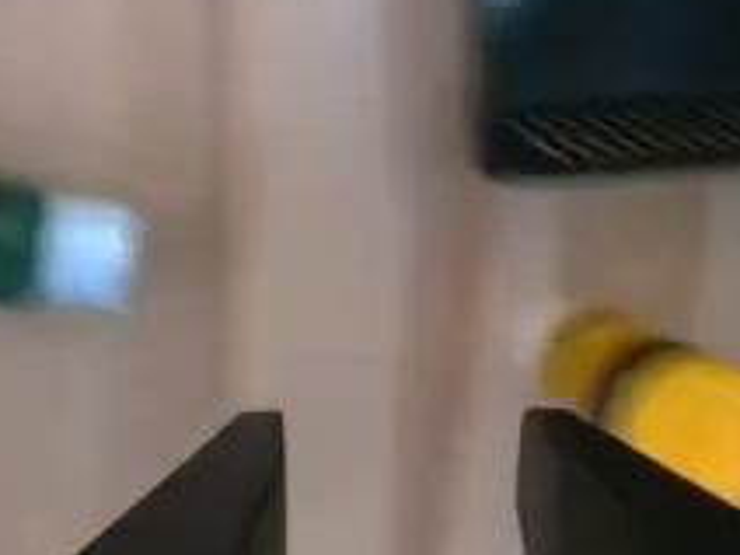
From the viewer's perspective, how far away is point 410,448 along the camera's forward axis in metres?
0.334

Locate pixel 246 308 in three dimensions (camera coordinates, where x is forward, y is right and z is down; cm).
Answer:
(31.8, -3.5, 0.9)

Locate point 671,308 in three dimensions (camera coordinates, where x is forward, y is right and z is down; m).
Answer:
(0.339, 0.088, 0.009)

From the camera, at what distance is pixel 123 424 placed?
31.8cm

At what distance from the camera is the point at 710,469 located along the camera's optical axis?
0.792ft

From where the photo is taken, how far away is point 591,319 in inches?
12.68

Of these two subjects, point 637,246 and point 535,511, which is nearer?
point 535,511

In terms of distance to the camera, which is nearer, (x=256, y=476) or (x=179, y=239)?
(x=256, y=476)

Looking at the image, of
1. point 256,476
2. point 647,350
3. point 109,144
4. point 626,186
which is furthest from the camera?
point 626,186

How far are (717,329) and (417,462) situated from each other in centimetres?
9.8

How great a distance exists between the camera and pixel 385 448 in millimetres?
333

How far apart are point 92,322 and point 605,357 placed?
0.455 ft

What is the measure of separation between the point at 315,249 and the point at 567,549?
0.229m

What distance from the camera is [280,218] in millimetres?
315

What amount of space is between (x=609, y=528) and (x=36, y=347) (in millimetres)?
251

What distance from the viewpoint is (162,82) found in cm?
30.2

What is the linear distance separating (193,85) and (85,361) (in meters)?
0.082

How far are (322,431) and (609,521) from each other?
248 mm

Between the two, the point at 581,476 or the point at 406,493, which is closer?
the point at 581,476

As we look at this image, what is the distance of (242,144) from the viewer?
1.013 ft

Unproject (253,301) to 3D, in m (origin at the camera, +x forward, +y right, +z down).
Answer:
(0.318, -0.033, 0.007)

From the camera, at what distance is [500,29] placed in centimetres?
31.2

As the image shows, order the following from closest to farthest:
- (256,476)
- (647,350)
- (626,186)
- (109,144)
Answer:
(256,476) < (647,350) < (109,144) < (626,186)
